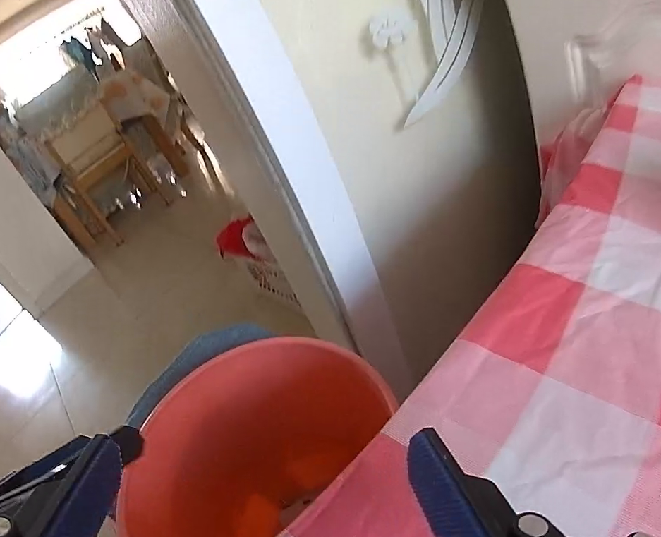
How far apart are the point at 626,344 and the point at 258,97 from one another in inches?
11.01

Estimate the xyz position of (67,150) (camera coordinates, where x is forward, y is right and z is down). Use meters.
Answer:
(1.752, -1.232, -0.612)

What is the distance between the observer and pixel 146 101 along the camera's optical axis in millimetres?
2175

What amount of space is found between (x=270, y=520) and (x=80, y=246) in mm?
2136

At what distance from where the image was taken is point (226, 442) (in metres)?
0.36

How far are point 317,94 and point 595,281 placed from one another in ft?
0.95

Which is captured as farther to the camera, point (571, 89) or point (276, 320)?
point (276, 320)

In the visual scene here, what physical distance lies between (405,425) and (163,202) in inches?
92.99

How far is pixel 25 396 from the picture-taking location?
53.98 inches

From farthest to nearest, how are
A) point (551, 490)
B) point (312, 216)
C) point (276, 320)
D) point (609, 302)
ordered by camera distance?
point (276, 320) → point (312, 216) → point (609, 302) → point (551, 490)

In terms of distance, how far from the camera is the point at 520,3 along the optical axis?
375 millimetres

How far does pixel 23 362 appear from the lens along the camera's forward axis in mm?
1584

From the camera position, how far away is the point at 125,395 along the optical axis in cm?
116.5

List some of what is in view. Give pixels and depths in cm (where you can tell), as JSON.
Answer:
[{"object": "red-and-white checked cloth", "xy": [622, 398], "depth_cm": 13.9}, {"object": "pale scrap", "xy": [298, 501]}]

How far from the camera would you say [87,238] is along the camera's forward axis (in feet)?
6.89

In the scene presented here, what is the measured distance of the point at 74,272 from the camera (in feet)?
6.45

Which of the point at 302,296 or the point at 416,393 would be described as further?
the point at 302,296

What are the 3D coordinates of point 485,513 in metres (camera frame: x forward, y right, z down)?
(0.074, 0.034, 0.048)
